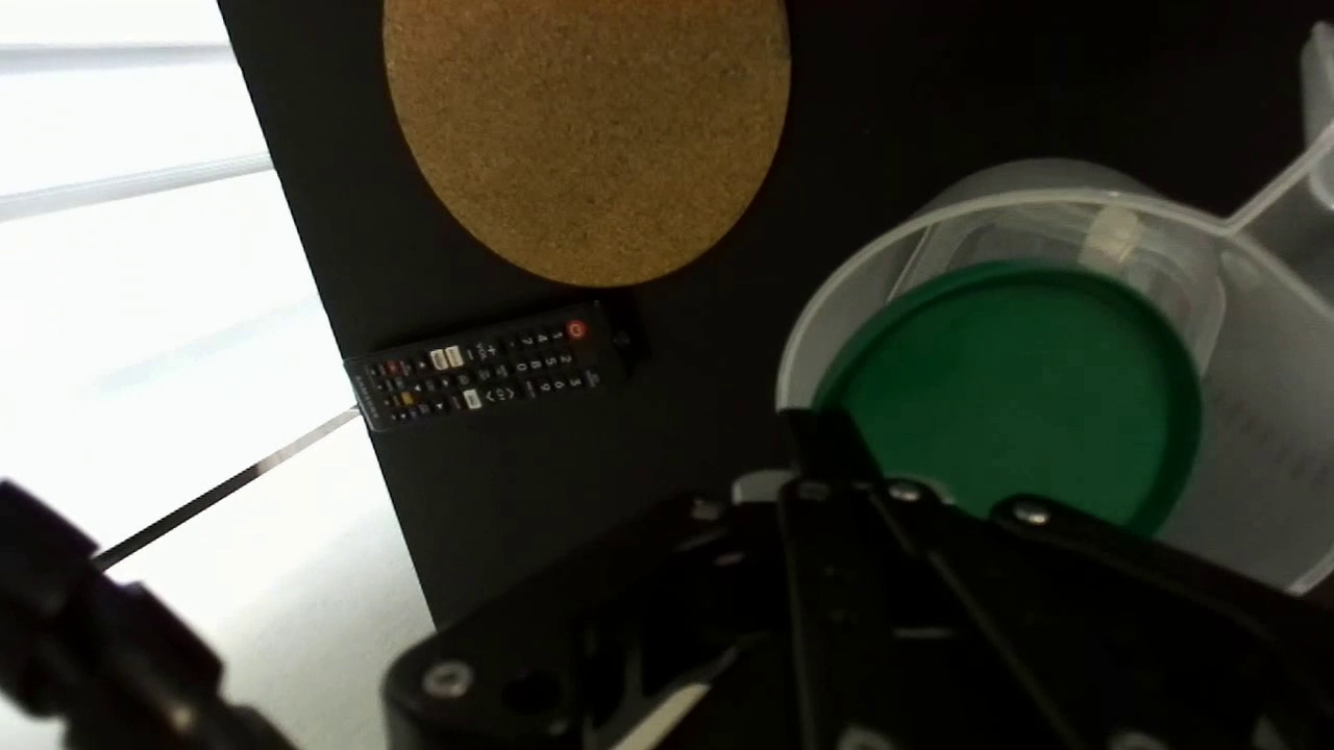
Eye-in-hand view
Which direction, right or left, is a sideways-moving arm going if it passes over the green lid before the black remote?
left
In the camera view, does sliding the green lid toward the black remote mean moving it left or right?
left
